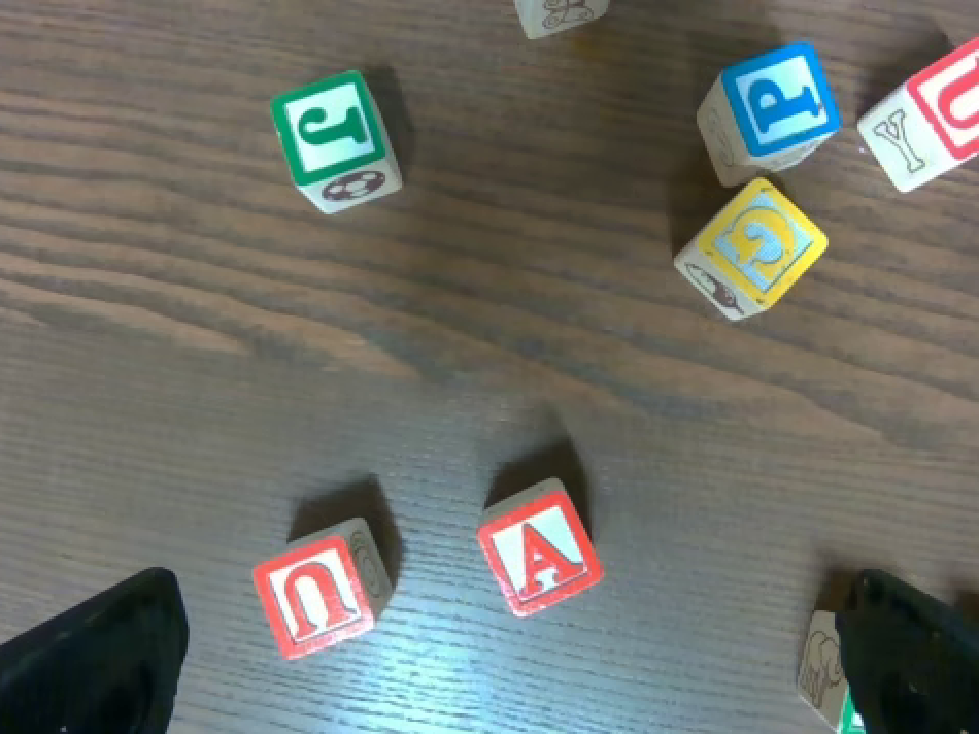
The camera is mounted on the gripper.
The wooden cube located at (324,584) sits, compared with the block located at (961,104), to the left in the photo.
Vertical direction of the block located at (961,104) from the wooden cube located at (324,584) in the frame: up
